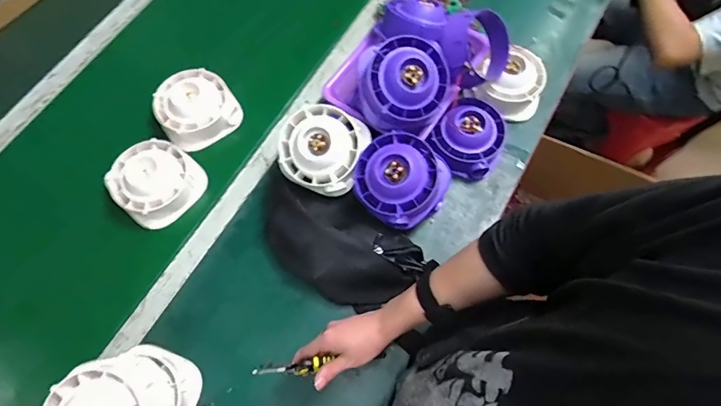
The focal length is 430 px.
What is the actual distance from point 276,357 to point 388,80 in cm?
45.1

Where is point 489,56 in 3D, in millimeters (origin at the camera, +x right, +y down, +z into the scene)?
(230, -261, 761)

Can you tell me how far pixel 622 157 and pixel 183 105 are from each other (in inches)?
51.20

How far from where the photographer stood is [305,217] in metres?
0.67

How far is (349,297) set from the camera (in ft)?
2.18

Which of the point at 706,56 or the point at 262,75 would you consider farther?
the point at 262,75

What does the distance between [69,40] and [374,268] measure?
0.97 m

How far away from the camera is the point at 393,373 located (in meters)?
0.63

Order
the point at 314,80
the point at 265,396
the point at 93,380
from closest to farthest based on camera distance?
the point at 93,380, the point at 265,396, the point at 314,80

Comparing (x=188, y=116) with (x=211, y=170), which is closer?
(x=188, y=116)

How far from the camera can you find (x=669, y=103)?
1040 millimetres

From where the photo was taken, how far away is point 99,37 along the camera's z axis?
2.788ft

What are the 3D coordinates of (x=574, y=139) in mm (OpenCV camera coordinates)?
(677, -201, 1356)

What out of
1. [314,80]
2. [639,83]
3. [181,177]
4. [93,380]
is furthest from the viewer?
[639,83]

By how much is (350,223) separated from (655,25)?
72.0cm

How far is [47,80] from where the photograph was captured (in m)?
0.80

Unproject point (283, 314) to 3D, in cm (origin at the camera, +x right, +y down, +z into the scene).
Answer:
(-12.1, 17.6, 67.6)

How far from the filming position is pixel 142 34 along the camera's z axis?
3.446ft

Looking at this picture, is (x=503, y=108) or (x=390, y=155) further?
(x=503, y=108)

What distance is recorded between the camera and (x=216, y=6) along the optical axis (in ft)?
3.48

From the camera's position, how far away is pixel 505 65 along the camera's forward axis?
752 millimetres

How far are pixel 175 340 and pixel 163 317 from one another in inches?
1.58

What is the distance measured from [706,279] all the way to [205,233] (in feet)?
2.14
